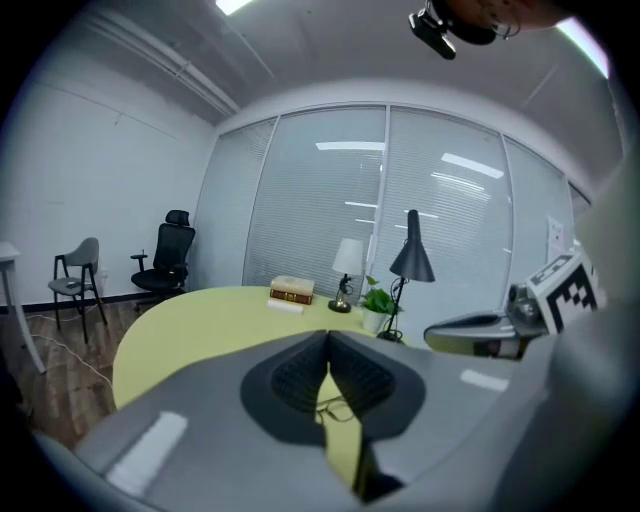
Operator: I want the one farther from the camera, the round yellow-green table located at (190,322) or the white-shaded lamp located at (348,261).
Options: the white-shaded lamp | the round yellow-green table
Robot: the white-shaded lamp
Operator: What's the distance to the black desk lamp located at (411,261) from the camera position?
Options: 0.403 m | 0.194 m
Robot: 0.403 m
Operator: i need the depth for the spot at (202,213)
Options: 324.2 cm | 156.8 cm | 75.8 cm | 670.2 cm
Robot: 156.8 cm
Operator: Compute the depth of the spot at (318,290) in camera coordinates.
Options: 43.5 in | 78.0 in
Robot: 43.5 in
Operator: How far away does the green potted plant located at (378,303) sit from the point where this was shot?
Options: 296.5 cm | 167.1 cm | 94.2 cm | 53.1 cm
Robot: 53.1 cm
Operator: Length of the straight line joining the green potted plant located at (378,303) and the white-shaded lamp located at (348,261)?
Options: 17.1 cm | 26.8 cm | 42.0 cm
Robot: 26.8 cm
